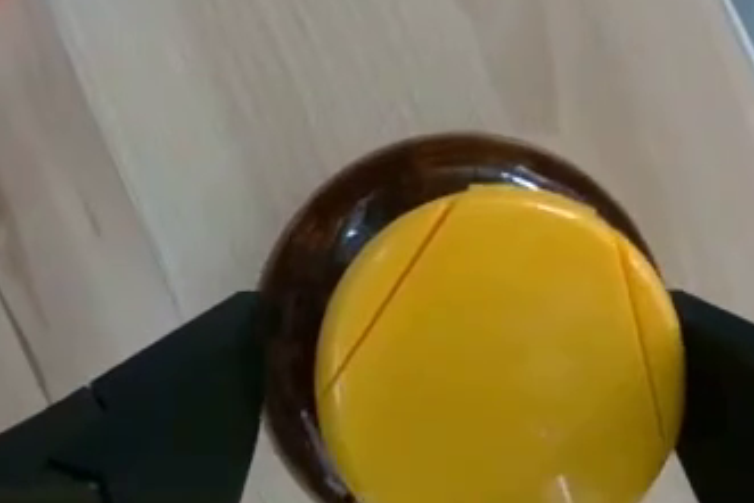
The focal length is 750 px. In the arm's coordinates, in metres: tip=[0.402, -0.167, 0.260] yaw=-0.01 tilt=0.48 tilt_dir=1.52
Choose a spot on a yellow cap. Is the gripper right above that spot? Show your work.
Yellow cap: pixel (497, 369)
Going straight down, the gripper lands at: (475, 332)
Error right in the image: about 0.000 m
Error up in the image: about -0.003 m
Image right, in the arm's axes = (cos(yaw), sin(yaw)) = (cos(-0.01), sin(-0.01)) = (1.000, -0.010)
Image up, in the arm's axes = (-sin(yaw), cos(yaw)) = (0.010, 1.000)
Move = error right * image right + error up * image up = 0.000 * (1.000, -0.010) + (-0.003) * (0.010, 1.000) = (0.000, -0.003) m
Goal = tip + move = (0.402, -0.167) + (0.000, -0.003) = (0.402, -0.170) m
Length of the move = sqrt(0.000^2 + (-0.003)^2) = 0.003 m
Lined up (within 0.02 m)? 0.003 < 0.02, so yes
